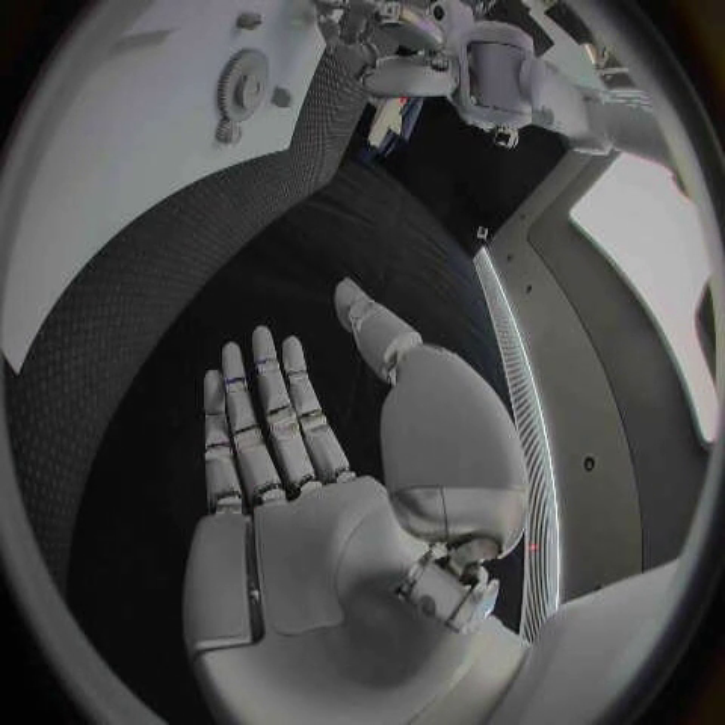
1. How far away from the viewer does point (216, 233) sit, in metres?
Approx. 0.215 m
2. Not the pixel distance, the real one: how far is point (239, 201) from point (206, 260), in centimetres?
Approx. 8.1 cm
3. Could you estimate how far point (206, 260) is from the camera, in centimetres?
Approx. 22.2 cm
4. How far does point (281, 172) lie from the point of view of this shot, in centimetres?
Approx. 28.7 cm
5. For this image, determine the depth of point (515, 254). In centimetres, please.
Approx. 183.6 cm
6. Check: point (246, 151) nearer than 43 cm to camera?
Yes
